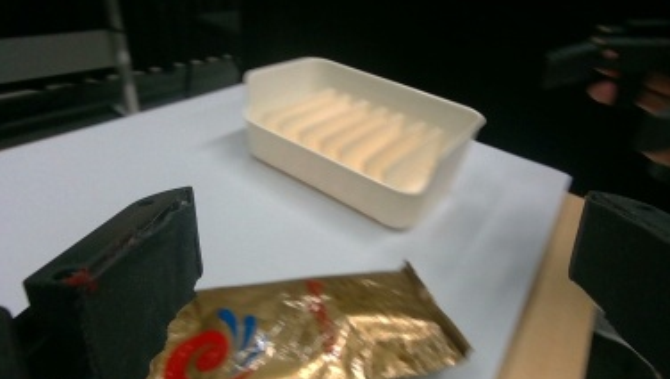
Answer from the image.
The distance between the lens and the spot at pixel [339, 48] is 117.4 cm.
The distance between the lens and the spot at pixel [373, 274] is 29.3 cm.
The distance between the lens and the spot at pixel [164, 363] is 21.7 cm.
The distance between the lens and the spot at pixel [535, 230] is 39.7 cm.
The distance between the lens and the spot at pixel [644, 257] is 6.9 cm.
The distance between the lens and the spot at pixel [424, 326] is 25.6 cm.
